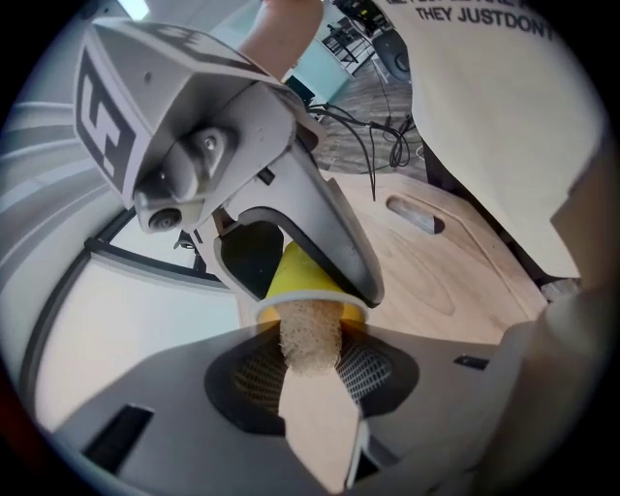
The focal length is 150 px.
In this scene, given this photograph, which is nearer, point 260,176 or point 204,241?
point 260,176

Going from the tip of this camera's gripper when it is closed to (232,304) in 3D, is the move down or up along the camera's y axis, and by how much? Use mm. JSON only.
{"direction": "down", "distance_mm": 411}

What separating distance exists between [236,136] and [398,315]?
0.278 m

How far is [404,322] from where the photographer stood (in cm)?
18.6

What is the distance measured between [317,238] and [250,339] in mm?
61

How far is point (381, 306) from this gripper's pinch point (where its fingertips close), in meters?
0.168

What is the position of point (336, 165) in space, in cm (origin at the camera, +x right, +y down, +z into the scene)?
(33.2, -93.7, 160.2)

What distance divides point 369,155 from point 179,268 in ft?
6.273

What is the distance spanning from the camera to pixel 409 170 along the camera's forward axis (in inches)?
37.75

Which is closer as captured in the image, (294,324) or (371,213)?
(294,324)

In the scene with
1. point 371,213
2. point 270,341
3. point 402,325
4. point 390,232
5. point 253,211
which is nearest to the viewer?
point 270,341

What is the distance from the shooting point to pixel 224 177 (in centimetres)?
6.9

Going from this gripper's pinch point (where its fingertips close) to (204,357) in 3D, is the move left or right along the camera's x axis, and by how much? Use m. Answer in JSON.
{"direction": "left", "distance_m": 0.042}

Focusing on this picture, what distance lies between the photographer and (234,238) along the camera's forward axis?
112mm

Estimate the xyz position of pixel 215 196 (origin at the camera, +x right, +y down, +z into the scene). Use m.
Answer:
(-0.057, -0.029, 0.078)

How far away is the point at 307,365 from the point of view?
62 mm

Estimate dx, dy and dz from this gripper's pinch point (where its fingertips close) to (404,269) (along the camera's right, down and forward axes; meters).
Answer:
(0.148, -0.011, 0.102)

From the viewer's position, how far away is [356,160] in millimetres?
1396

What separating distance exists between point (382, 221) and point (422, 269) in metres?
0.117

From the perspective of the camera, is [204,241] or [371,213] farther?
[371,213]

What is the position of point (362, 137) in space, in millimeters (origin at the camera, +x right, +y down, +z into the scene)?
(616, -1218, 1394)

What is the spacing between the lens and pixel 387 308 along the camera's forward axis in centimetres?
21.2

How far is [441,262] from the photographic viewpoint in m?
0.172

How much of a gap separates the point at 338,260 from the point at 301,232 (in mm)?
27

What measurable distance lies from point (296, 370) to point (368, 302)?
0.063 metres

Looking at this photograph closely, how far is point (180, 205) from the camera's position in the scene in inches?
2.75

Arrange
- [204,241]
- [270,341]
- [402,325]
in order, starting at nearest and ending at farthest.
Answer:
[270,341] → [204,241] → [402,325]
